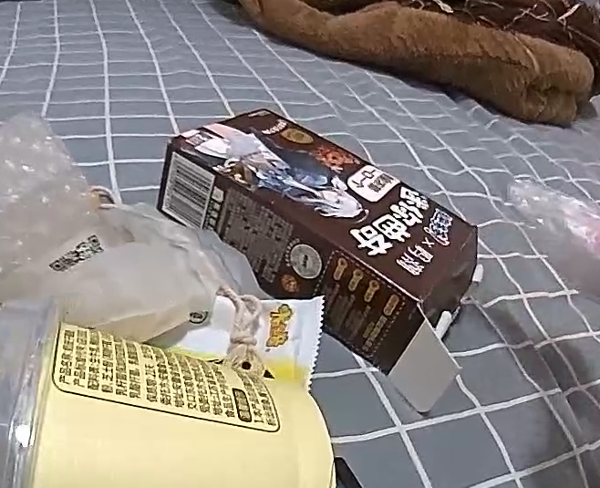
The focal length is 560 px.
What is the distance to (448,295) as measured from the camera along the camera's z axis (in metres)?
0.269

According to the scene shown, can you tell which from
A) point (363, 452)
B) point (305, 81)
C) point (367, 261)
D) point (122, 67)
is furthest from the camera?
point (305, 81)

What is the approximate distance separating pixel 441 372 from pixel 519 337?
108 mm

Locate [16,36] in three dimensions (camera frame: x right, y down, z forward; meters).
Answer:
(-0.307, -0.254, 0.561)

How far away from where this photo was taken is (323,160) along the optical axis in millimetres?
307

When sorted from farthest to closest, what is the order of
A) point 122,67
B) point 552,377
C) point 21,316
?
point 122,67, point 552,377, point 21,316

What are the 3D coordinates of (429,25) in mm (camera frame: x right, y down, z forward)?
(164, -258, 625)

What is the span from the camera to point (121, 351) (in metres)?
0.099

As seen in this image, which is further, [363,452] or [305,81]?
[305,81]

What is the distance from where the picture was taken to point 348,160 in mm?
314

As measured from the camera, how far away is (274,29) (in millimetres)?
679

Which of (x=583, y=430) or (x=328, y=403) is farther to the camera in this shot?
(x=583, y=430)

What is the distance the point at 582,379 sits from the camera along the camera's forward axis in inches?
11.78

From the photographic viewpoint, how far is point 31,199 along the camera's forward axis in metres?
0.196

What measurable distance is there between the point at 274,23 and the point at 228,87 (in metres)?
0.220

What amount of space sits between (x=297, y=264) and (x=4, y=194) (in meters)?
0.136

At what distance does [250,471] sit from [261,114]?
0.895ft

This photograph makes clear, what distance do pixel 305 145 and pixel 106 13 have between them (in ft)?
1.611

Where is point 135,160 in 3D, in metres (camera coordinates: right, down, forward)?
(-0.106, -0.057, 0.357)

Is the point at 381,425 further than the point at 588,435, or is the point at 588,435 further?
the point at 588,435

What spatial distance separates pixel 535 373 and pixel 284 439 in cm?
23.5

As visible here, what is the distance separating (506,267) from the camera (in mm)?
369

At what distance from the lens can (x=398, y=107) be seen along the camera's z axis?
567 millimetres
